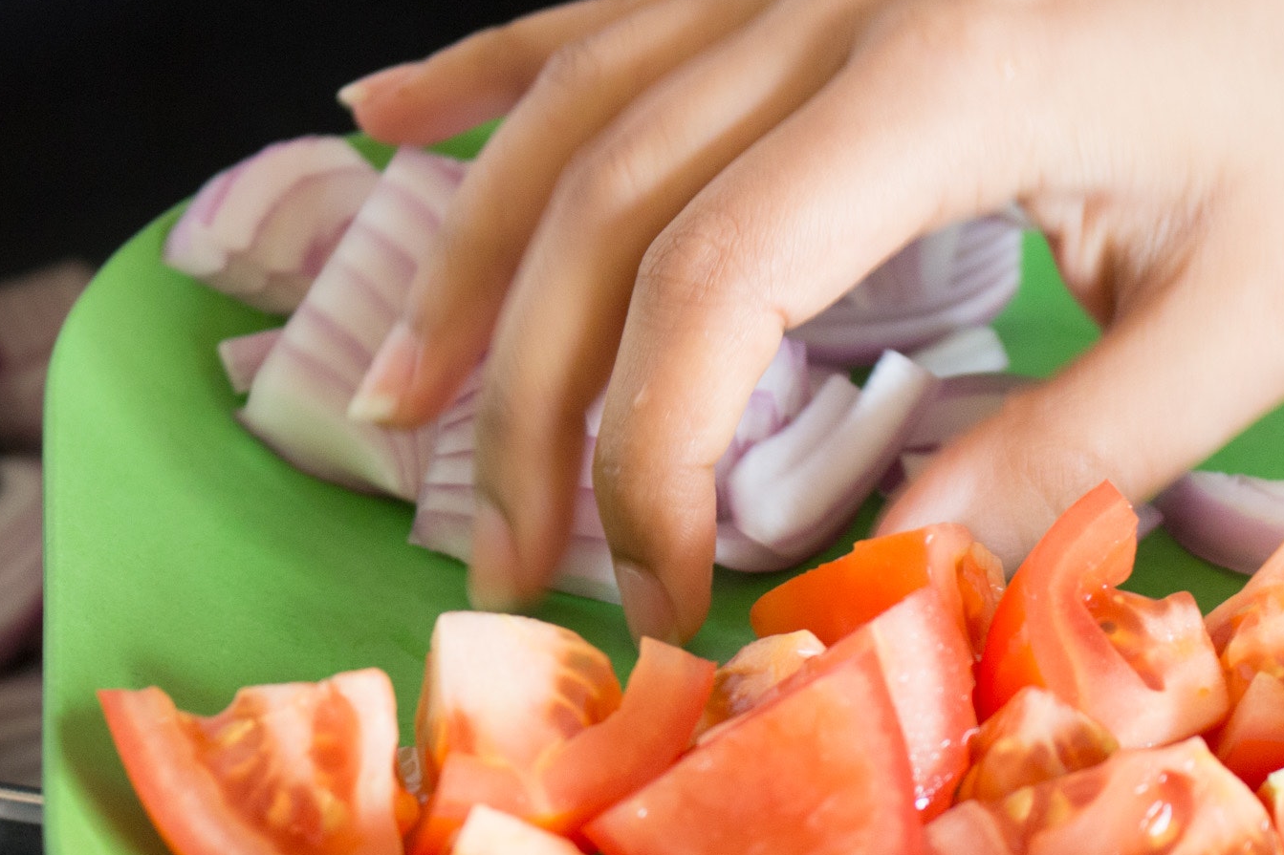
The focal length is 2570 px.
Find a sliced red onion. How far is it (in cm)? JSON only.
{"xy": [353, 338], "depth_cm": 36.6}
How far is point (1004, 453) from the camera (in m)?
0.339
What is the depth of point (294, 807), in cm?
28.8
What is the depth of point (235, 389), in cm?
36.9
